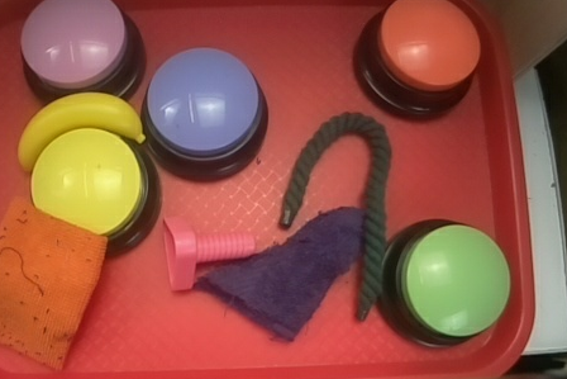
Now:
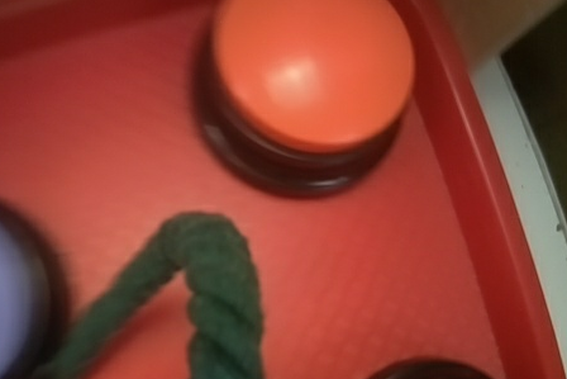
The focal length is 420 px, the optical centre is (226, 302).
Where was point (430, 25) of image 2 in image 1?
[496, 46]
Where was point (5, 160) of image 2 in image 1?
[253, 57]
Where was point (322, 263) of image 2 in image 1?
[404, 157]
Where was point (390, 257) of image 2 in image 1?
[444, 166]
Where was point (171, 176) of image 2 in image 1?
[336, 89]
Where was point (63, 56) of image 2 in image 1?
[295, 14]
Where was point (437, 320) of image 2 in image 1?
[462, 209]
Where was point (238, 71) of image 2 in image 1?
[390, 39]
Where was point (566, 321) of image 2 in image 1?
[545, 241]
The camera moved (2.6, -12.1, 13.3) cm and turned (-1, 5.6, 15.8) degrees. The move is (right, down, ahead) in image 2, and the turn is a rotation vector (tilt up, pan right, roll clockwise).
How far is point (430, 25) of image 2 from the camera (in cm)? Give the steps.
In image 1: (496, 46)
Lens distortion: too large to triangulate
Depth ≈ 16.3 cm
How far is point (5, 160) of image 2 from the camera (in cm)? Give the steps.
In image 1: (253, 57)
Lens distortion: too large to triangulate
Depth ≈ 15.7 cm
